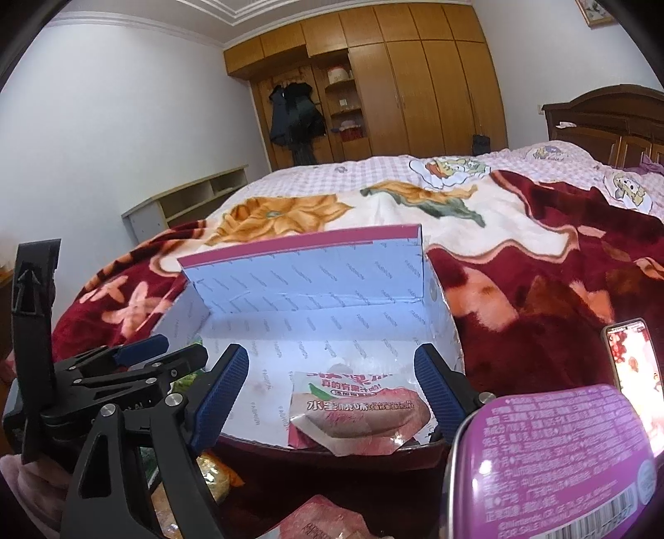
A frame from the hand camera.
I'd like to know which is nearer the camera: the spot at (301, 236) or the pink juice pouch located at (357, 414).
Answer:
The nearer one is the pink juice pouch located at (357, 414).
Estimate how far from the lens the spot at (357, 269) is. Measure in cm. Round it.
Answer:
Close to 24 centimeters.
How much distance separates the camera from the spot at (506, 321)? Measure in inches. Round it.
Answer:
6 inches, roughly.
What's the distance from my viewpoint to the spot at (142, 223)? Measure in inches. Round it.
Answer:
It's about 49 inches away.
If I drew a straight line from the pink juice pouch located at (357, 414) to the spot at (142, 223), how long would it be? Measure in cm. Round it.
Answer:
The distance is about 169 centimeters.
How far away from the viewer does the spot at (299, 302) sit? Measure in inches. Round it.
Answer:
Depth: 11 inches.
